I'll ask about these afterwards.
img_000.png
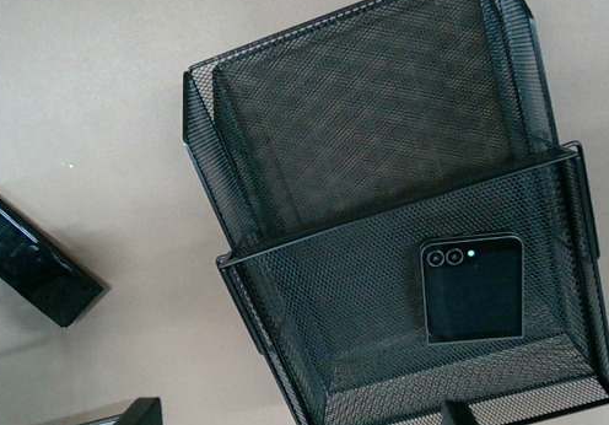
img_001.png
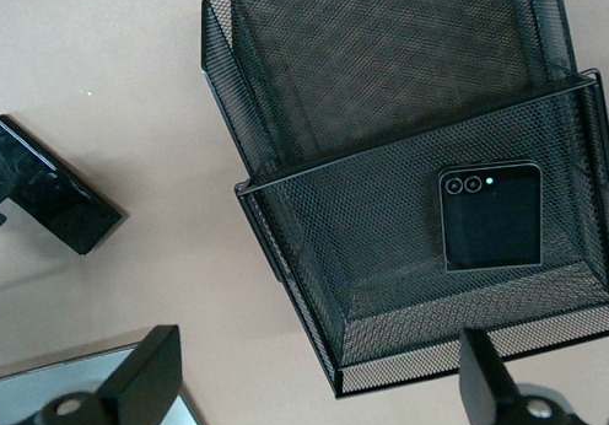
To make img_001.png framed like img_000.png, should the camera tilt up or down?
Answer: Up
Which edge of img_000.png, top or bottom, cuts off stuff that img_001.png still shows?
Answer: Bottom
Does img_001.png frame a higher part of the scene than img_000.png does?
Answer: No
